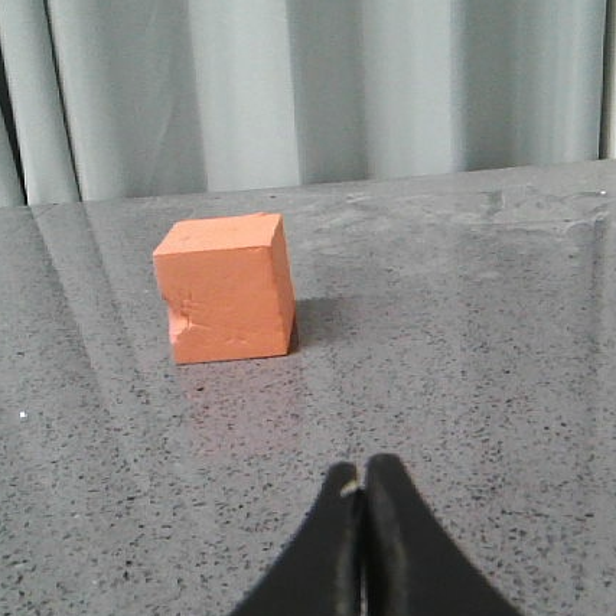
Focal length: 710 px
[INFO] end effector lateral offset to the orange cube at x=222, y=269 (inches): left: 3
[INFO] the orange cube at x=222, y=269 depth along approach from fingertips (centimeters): 24
